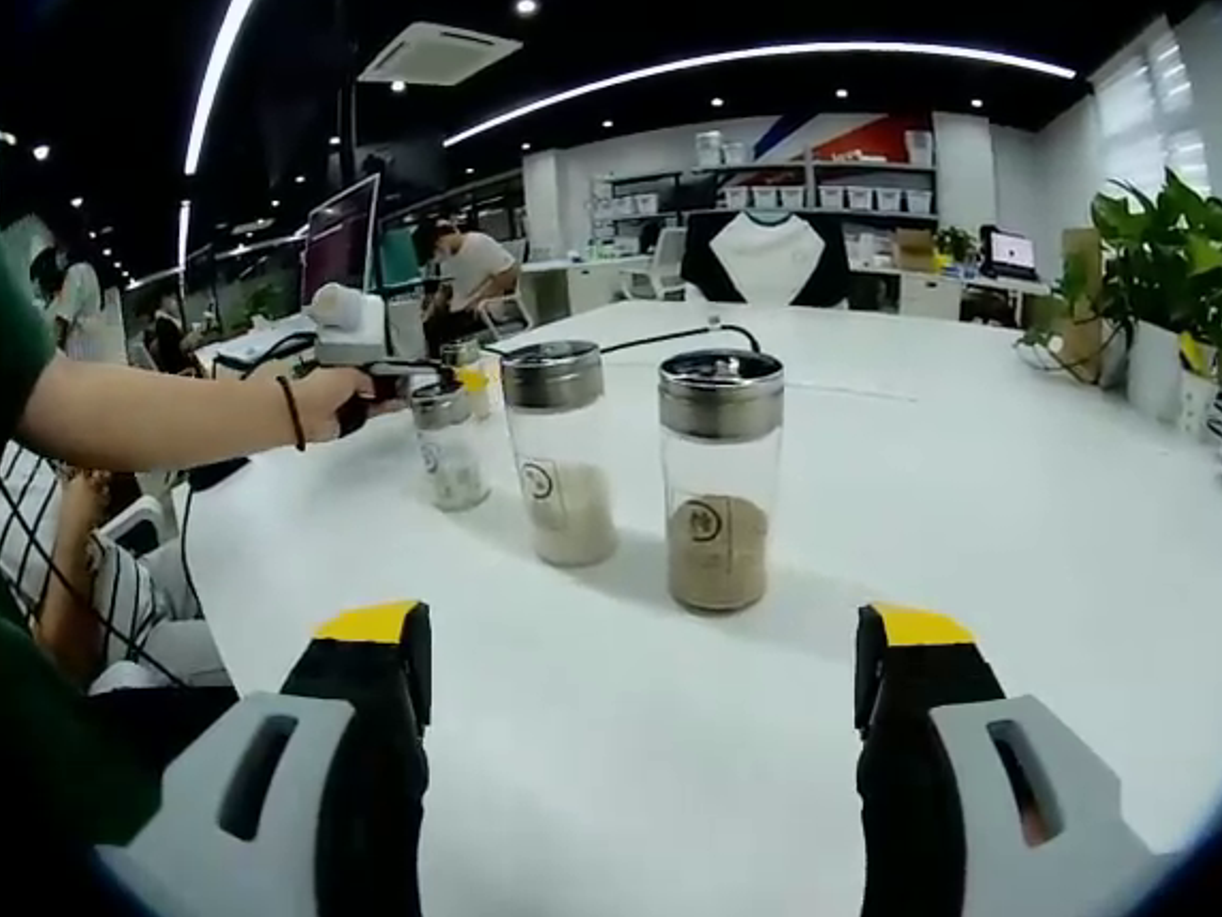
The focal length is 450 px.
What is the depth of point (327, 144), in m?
3.228
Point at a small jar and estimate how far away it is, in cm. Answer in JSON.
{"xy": [721, 398], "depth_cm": 16.8}
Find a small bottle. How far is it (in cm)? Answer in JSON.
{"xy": [441, 407], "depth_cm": 28.4}
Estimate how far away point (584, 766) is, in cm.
13.1
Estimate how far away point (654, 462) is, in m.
0.366
